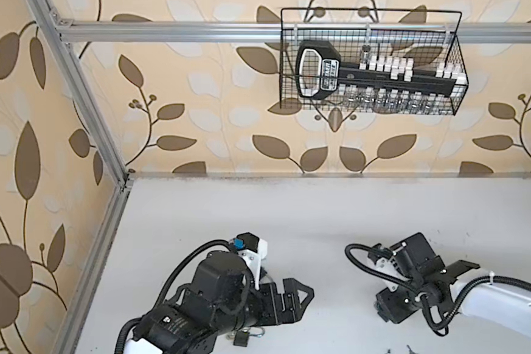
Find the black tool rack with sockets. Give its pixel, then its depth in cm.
(377, 83), 86.7 cm
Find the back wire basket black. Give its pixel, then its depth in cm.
(333, 61), 84.0 cm
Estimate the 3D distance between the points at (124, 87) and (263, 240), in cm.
60.7
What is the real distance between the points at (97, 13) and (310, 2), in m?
0.444
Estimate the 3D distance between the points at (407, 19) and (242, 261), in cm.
64.1
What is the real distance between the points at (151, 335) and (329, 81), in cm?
58.2
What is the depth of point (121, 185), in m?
1.263
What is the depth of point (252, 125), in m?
1.143
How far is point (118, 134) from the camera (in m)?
1.175
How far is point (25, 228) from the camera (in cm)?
87.3
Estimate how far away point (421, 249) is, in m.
0.756
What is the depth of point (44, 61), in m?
0.942
